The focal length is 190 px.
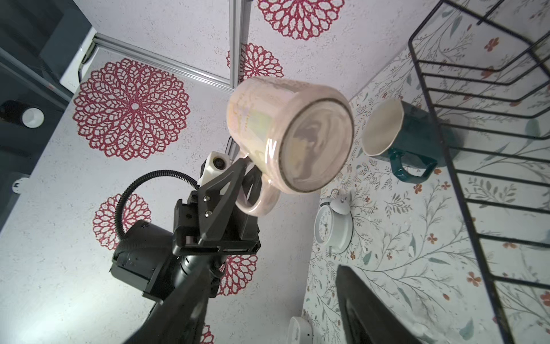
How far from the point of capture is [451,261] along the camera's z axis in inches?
9.93

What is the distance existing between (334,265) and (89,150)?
33.69 inches

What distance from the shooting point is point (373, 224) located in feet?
1.335

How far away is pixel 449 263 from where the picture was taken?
255 millimetres

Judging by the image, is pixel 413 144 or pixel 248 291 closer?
pixel 413 144

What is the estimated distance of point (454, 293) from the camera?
24.1cm

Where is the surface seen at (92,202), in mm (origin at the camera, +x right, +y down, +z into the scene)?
(-590, 107, 624)

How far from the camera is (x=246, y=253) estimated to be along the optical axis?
0.237 metres

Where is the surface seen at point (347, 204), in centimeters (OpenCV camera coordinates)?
(18.8, 8.8, 48.9)

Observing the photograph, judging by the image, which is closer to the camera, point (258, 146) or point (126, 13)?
point (258, 146)

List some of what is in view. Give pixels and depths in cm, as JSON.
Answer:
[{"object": "teal mug", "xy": [422, 127], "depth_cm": 25.5}]

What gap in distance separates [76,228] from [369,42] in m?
1.003

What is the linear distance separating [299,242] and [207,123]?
557 millimetres

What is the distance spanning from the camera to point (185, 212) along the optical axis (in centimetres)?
21.5

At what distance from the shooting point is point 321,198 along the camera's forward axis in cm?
69.5

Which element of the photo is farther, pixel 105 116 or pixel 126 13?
pixel 105 116

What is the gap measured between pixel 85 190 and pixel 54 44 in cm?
243.6

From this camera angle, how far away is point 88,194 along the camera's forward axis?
24.68 inches
